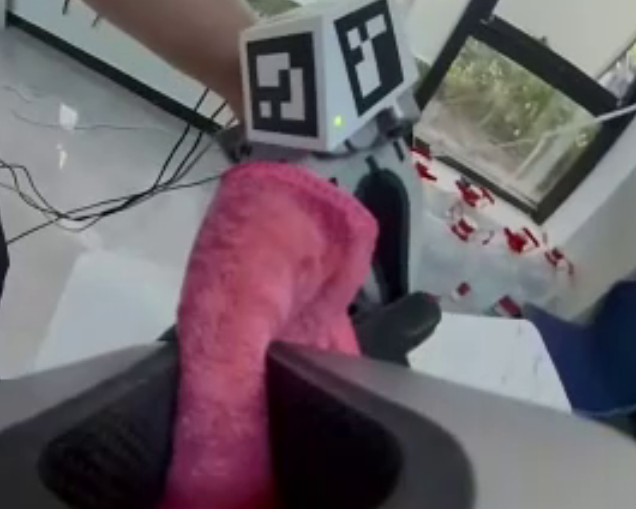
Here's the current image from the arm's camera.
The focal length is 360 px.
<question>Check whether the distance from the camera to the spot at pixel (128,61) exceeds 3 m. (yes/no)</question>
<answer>No</answer>
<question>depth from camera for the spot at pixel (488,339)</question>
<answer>Approx. 0.56 m</answer>
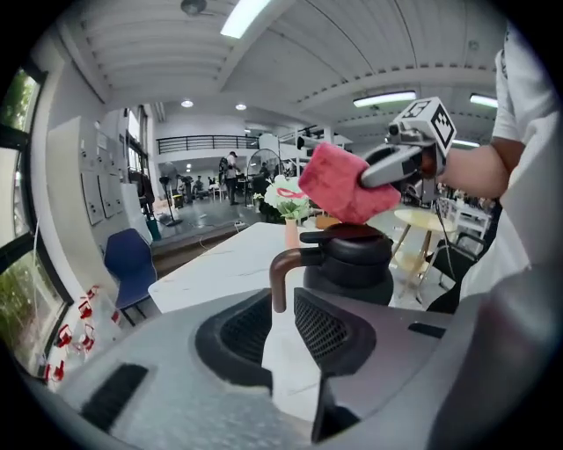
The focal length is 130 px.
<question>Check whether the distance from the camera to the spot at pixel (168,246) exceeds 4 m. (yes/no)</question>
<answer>No</answer>
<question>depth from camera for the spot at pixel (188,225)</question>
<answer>Approx. 2.62 m</answer>
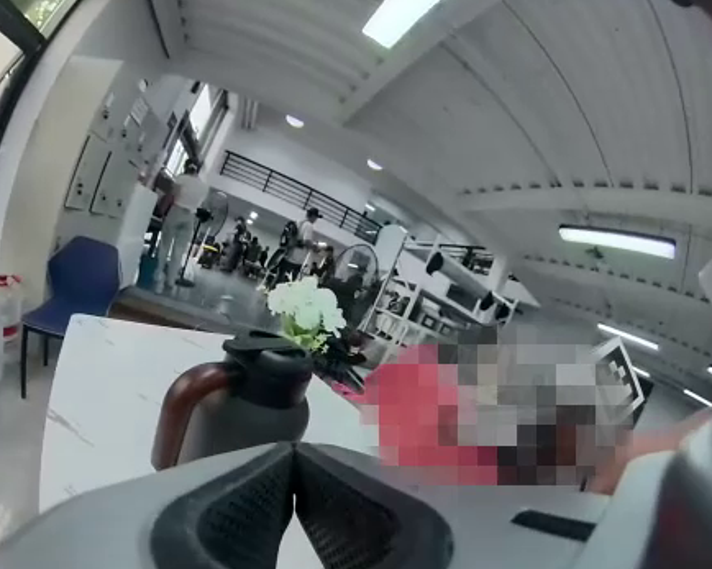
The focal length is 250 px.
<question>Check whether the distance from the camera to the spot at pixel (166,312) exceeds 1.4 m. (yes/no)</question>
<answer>Yes</answer>
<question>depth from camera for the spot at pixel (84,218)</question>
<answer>Approx. 0.96 m</answer>
